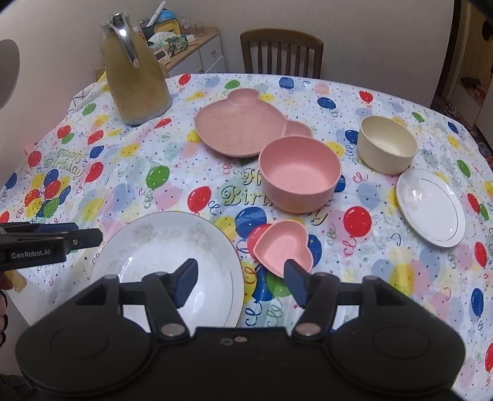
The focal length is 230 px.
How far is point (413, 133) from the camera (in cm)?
40.0
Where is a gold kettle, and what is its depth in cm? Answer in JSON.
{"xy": [137, 85], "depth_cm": 42.7}
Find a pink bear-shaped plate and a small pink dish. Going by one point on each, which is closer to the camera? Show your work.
Pink bear-shaped plate: pixel (237, 126), depth ≈ 44.0 cm
Small pink dish: pixel (285, 240), depth ≈ 29.1 cm
Compare the depths: 29.1 < 44.0
Closer: small pink dish
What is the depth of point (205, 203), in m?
0.34
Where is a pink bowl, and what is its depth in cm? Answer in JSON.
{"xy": [300, 170], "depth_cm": 35.6}
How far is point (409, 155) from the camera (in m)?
0.32
